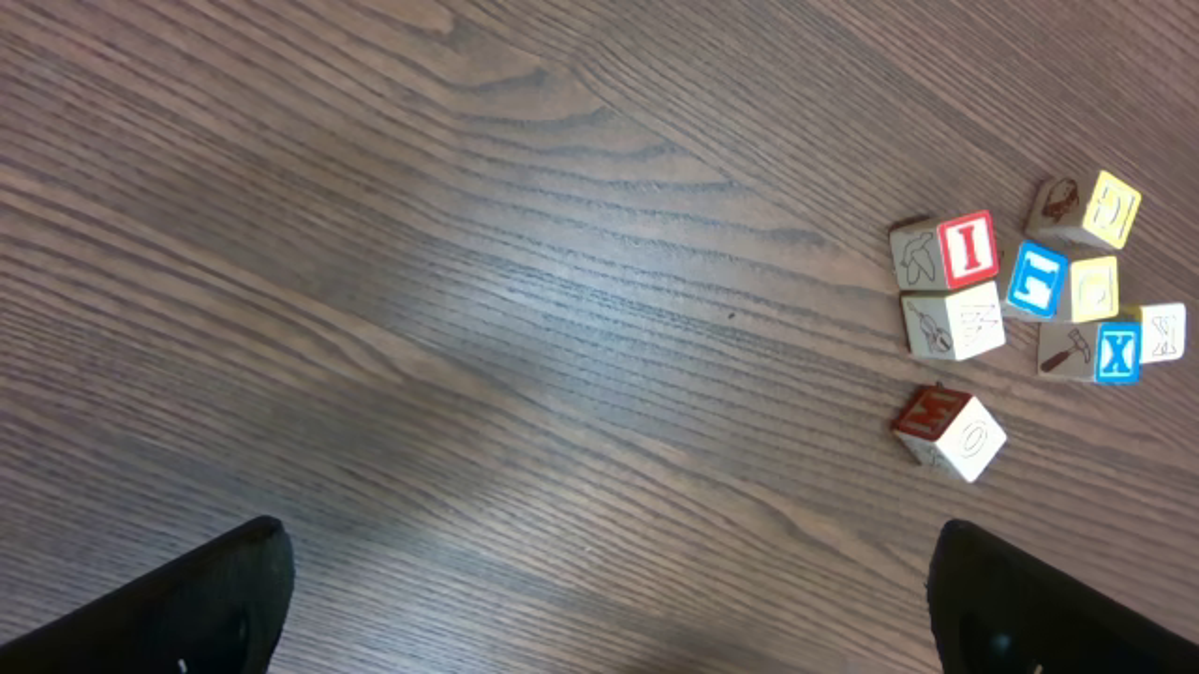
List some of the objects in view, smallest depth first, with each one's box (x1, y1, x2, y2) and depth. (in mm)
wooden alphabet block: [890, 212, 999, 290]; 270 mm
wooden alphabet block: [901, 281, 1006, 361]; 273 mm
wooden alphabet block: [892, 386, 1006, 483]; 275 mm
wooden alphabet block: [997, 240, 1070, 322]; 282 mm
wooden alphabet block: [1027, 170, 1141, 251]; 291 mm
wooden alphabet block: [1051, 256, 1120, 324]; 293 mm
wooden alphabet block: [1038, 322, 1141, 384]; 298 mm
wooden alphabet block: [1120, 303, 1186, 365]; 308 mm

